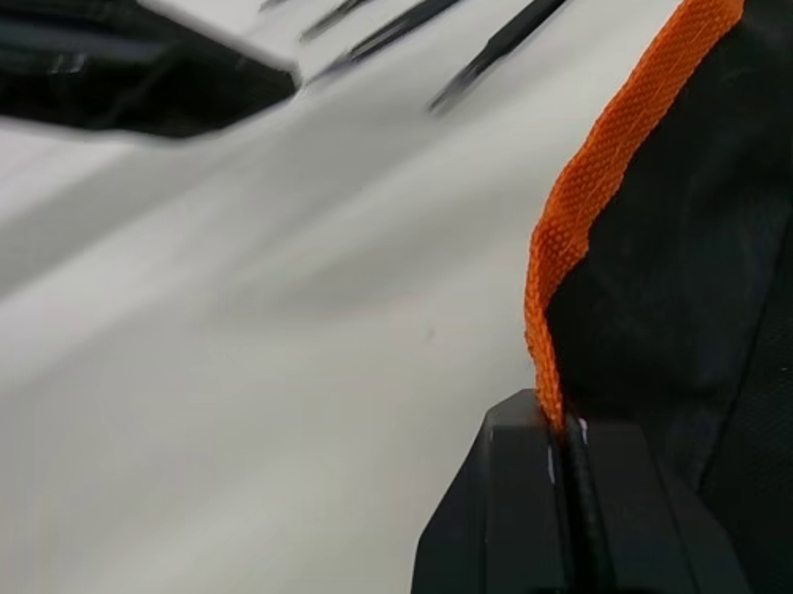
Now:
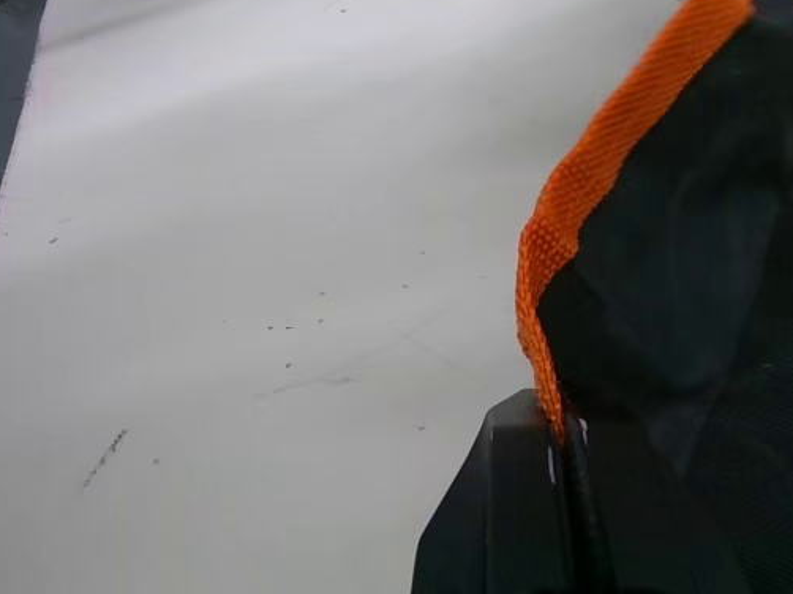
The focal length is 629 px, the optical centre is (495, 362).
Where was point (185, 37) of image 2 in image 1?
[69, 338]
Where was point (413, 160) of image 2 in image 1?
[280, 411]
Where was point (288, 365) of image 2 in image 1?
out of view
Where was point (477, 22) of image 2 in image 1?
[322, 250]
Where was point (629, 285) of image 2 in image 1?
moved
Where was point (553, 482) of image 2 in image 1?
on the gripper
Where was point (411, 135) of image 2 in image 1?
[275, 384]
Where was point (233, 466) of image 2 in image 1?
out of view
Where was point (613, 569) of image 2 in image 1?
on the gripper
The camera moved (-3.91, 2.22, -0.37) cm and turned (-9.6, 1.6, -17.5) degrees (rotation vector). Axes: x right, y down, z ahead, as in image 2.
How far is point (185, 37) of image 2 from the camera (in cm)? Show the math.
In image 1: (69, 338)
Lens distortion: too large to triangulate
Depth ≈ 22.4 cm
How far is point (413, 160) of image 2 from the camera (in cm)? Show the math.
In image 1: (280, 411)
Lens distortion: small
With the camera's turn undone = (280, 411) rotated by (9.6, -1.6, 17.5) degrees = (269, 236)
Parallax in x = 269 - 413 = -144 px
Pixels from centre = 269 - 495 = -226 px
Depth = (focal length × move right - pixels from centre × move ahead) / parallax = (629 × (-3.91) - (-226) × (-0.37)) / (-144) = (-2459.39 - 83.62) / (-144) = -2543.01 / (-144) = 17.7 cm
